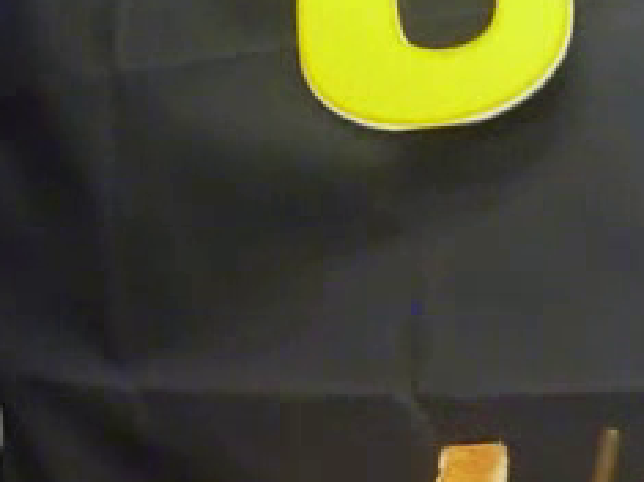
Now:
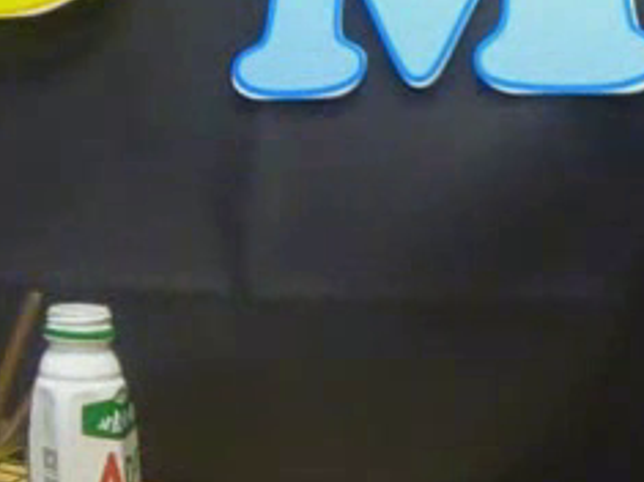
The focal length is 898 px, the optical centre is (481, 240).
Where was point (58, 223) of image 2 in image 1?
[540, 331]
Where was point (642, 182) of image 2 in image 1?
out of view
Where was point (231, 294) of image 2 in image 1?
out of view
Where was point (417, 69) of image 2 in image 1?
out of view
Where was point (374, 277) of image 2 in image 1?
out of view
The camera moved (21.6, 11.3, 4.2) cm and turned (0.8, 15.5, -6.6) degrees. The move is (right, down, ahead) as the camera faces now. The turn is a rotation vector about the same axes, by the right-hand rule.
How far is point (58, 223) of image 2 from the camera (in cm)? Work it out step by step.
Match in image 1: (540, 331)
Lens distortion: too large to triangulate
Estimated depth ~ 73.7 cm
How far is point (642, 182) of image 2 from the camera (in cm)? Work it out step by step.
Match in image 1: out of view, so can't triangulate
Estimated depth ~ 72.9 cm
